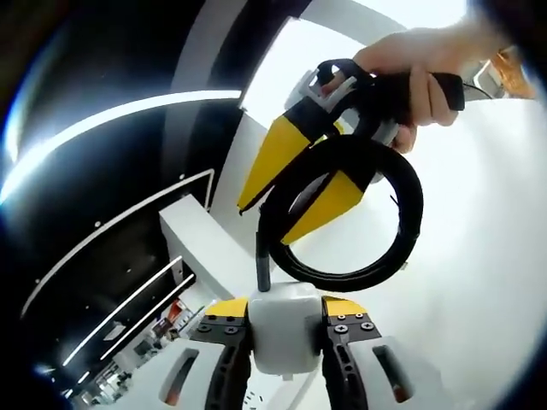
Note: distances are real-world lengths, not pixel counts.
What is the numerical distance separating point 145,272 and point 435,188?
481.1cm

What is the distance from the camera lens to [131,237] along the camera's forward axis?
2.286 metres

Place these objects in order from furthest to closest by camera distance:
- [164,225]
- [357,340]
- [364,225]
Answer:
[164,225], [364,225], [357,340]

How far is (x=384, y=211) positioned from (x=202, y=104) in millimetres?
2495

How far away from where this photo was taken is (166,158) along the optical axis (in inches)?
80.64

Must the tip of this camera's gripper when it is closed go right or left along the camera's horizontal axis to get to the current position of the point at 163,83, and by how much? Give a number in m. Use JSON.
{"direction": "left", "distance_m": 1.250}

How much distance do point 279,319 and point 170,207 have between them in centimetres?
321.8

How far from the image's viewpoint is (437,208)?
0.154 metres

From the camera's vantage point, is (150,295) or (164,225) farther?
(150,295)

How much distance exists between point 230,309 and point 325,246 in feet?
1.446

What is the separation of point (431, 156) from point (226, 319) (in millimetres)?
396

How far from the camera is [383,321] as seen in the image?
0.123 m

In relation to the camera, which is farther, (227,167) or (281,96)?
(227,167)

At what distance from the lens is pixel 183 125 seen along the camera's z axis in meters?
1.911

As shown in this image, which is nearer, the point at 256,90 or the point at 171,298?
the point at 256,90

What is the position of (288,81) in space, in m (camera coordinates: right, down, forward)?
(0.085, -1.754, 1.892)

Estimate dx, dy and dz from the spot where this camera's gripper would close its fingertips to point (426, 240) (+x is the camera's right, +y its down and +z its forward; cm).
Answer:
(15.2, -2.5, 1.9)

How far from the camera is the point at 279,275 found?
2.448 feet

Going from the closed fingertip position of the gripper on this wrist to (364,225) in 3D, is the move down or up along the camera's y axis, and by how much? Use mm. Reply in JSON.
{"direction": "up", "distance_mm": 30}

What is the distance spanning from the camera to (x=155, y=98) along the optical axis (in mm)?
1105

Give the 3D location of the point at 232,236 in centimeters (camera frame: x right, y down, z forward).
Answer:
(-111.7, 46.3, 392.8)

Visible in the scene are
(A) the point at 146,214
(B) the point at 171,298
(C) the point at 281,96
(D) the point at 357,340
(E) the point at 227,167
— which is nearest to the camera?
(D) the point at 357,340

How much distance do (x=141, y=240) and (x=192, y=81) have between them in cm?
279.1

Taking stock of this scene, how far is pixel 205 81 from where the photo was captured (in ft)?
5.330

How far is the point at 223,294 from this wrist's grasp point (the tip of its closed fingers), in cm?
292.9

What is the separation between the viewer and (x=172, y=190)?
8.274ft

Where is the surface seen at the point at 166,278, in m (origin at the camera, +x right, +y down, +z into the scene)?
(-3.362, 1.840, 4.238)
